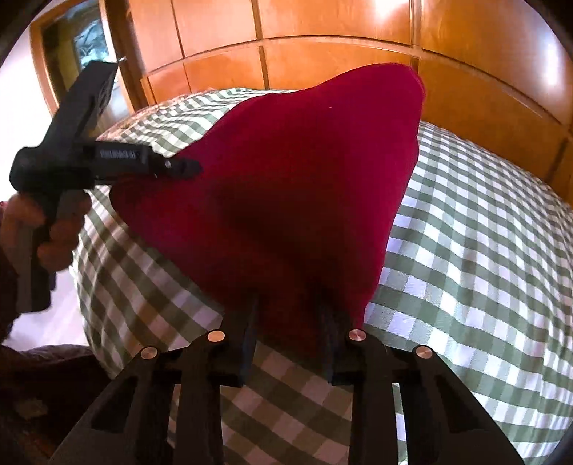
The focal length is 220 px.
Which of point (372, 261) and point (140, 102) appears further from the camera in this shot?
point (140, 102)

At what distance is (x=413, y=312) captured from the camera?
116 millimetres

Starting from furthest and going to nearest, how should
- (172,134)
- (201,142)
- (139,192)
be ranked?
(172,134) → (201,142) → (139,192)

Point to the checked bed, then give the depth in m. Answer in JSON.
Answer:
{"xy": [468, 234], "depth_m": 0.153}

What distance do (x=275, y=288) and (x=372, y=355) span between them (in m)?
0.072

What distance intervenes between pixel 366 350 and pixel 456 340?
91 millimetres

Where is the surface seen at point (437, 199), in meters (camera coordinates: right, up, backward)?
(0.148, 0.033, -0.181)

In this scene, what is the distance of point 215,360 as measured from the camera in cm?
6.6

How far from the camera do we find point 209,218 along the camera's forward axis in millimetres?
157

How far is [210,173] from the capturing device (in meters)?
0.185

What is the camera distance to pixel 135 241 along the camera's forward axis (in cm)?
18.8

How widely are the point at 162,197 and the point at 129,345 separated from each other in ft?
0.418

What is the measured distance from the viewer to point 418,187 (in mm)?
194

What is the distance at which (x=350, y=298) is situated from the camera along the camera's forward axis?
11.3cm

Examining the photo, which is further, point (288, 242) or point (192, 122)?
point (192, 122)

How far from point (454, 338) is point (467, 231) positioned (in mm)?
106

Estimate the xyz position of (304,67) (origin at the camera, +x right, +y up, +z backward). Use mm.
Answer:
(45, 415, -444)

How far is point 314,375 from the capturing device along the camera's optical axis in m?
0.106
